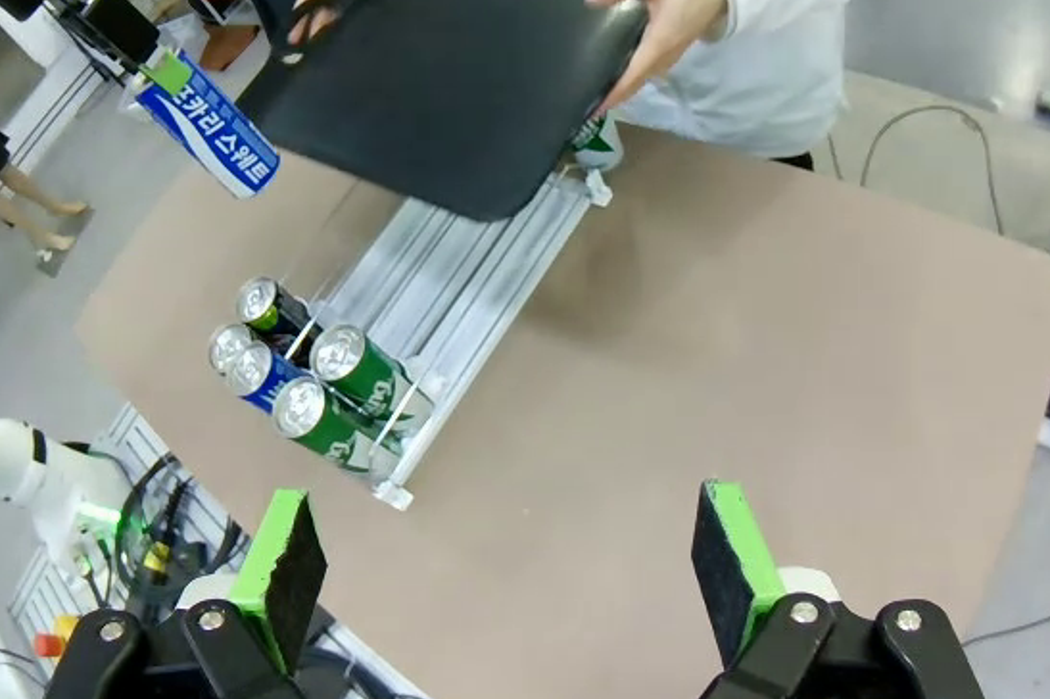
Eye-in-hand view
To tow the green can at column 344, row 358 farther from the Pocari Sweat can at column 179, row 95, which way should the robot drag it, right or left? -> right
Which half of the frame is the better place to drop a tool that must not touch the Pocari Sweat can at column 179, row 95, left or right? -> right
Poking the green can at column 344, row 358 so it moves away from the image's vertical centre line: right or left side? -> right
